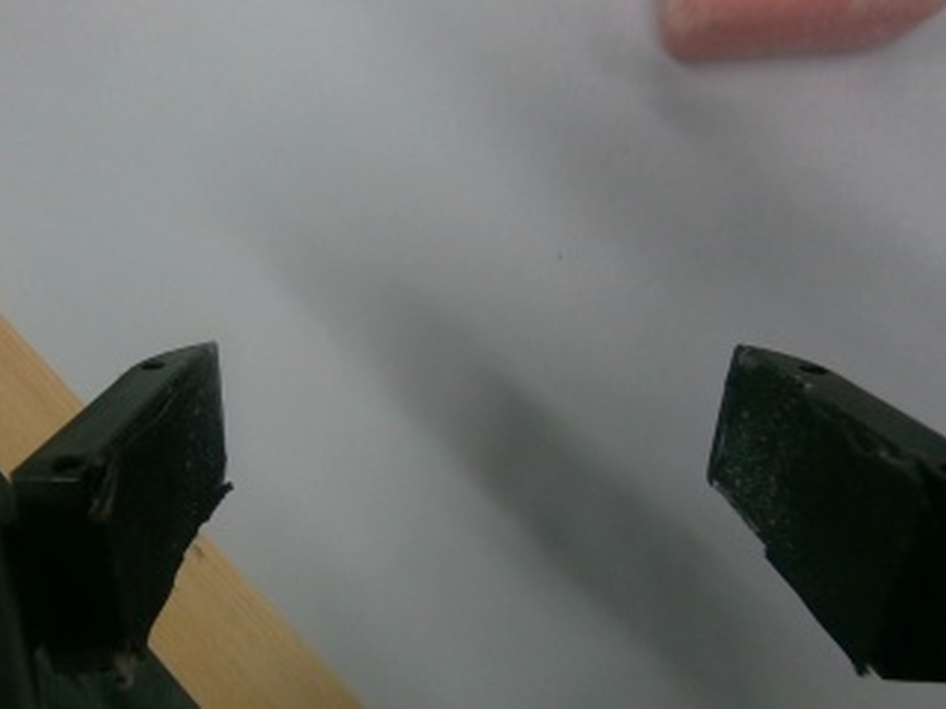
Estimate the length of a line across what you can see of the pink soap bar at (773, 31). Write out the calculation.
Actual span ~ 5.4 cm
Edge pixels: (660, 31), (906, 31)
Apparent span = 906 - 660 = 246 px
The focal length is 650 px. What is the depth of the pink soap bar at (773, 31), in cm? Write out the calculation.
Distance = focal length * actual span / apparent span = 650 * 5.4 / 246 = 14.3 cm
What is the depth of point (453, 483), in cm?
15.9
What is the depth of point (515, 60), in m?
0.16
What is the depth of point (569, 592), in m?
0.15
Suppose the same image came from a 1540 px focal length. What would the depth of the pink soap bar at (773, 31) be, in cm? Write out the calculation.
Distance = focal length * actual span / apparent span = 1540 * 5.4 / 246 = 33.8 cm
